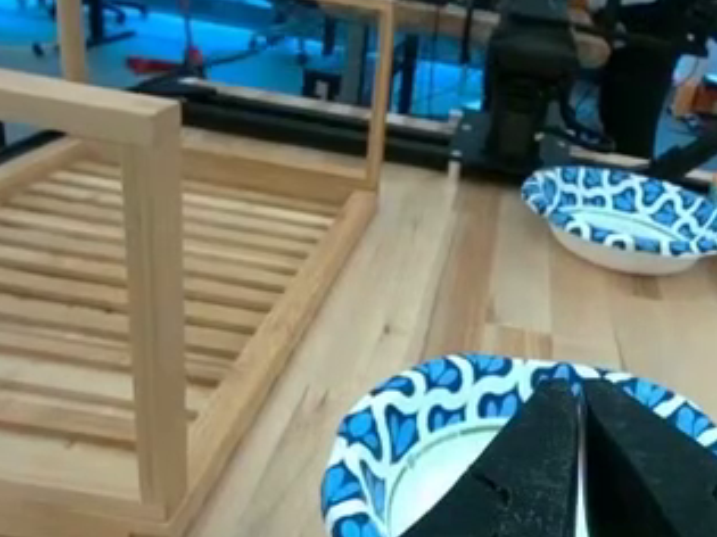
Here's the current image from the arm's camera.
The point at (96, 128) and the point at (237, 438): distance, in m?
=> 0.179
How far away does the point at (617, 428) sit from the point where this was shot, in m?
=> 0.081
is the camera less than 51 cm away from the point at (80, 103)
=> yes
